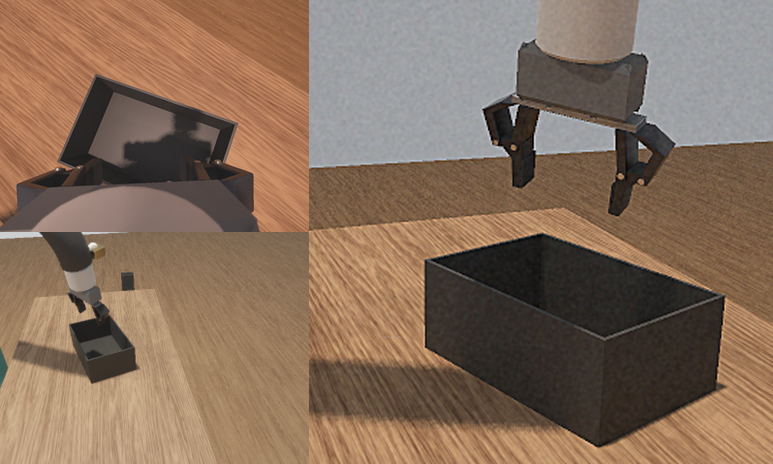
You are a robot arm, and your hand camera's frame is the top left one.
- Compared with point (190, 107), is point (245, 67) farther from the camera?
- yep
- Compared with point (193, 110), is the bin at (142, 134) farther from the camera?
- yep
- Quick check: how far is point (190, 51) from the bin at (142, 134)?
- 179 mm
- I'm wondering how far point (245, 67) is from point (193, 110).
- 159 mm
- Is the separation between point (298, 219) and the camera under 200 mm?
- nope
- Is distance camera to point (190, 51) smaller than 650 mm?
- yep
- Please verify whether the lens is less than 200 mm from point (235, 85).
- nope
